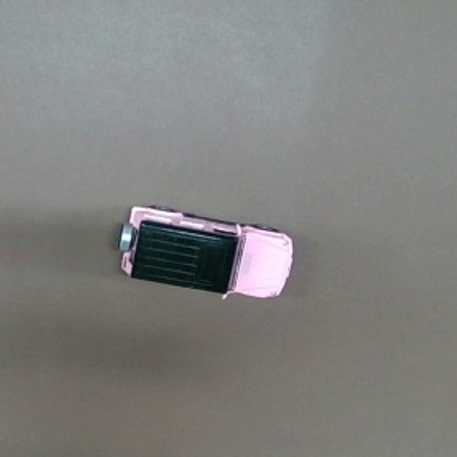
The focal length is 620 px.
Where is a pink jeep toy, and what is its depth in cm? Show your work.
Pixel: (171, 246)
Edge pixels: (119, 237), (287, 269)
Apparent span = √((287 − 119)² + (269 − 237)²) = 171 px
Physical span ≈ 12.4 cm
Distance from the camera = focal length × physical span / apparent span = 620 × 12.4 / 171 = 45.0 cm
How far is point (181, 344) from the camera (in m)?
0.498
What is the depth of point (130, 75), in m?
0.457
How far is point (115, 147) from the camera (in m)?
0.467
